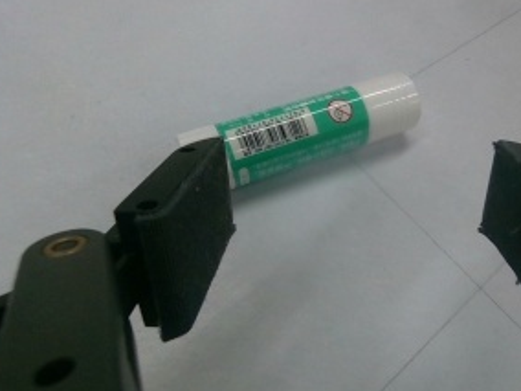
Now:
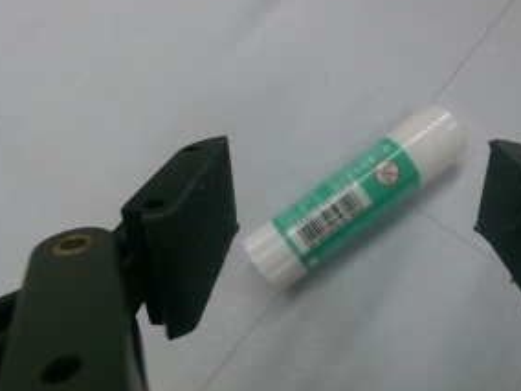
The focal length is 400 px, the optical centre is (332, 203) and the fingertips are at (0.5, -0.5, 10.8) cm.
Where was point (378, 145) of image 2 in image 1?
[339, 90]
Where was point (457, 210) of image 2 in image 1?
[401, 181]
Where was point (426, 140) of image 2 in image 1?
[384, 98]
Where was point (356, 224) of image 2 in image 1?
[297, 151]
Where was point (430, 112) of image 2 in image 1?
[395, 78]
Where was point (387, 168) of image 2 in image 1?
[341, 107]
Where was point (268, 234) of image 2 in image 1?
[206, 133]
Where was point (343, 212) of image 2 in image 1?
[288, 133]
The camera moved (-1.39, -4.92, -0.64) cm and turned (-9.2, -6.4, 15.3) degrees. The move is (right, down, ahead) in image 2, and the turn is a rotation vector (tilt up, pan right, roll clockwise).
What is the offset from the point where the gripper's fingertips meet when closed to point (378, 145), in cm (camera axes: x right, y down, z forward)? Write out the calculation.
Same point in image 1: (339, 90)
Lens distortion: small
With the camera's turn undone = (339, 90) rotated by (9.2, 6.4, -15.3) degrees = (344, 13)
Shift in y = 13 - 145 = -132 px
Pixels from centre = 13 - 203 = -190 px
Depth = (focal length × move down - pixels from centre × move ahead) / shift = (400 × (-4.92) - (-190) × (-0.64)) / (-132) = (-1968 - 121.6) / (-132) = -2089.6 / (-132) = 15.8 cm
Right of the camera = (x - centre x) × depth / focal length = (378 - 332) × 15.8 / 400 = 1.8 cm
Down from the camera = (y - centre y) × depth / focal length = (145 - 203) × 15.8 / 400 = -2.3 cm
From the fingertips = (right, down, depth) - fingertips = (1.8, -2.3, 15.8) - (0.5, -0.5, 10.8) = (1.3, -1.8, 5.0) cm
Between the fingers? no
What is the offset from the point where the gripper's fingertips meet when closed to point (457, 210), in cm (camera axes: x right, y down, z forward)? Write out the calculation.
Same point in image 1: (401, 181)
Lens distortion: small
With the camera's turn undone = (401, 181) rotated by (9.2, 6.4, -15.3) degrees = (433, 90)
Shift in y = 90 - 210 = -120 px
Pixels from centre = 90 - 203 = -113 px
Depth = (focal length × move down - pixels from centre × move ahead) / shift = (400 × (-4.92) - (-113) × (-0.64)) / (-120) = (-1968 - 72.32) / (-120) = -2040.32 / (-120) = 17.0 cm
Right of the camera = (x - centre x) × depth / focal length = (457 - 332) × 17.0 / 400 = 5.3 cm
Down from the camera = (y - centre y) × depth / focal length = (210 - 203) × 17.0 / 400 = 0.3 cm
From the fingertips = (right, down, depth) - fingertips = (5.3, 0.3, 17.0) - (0.5, -0.5, 10.8) = (4.8, 0.8, 6.2) cm
Between the fingers? no
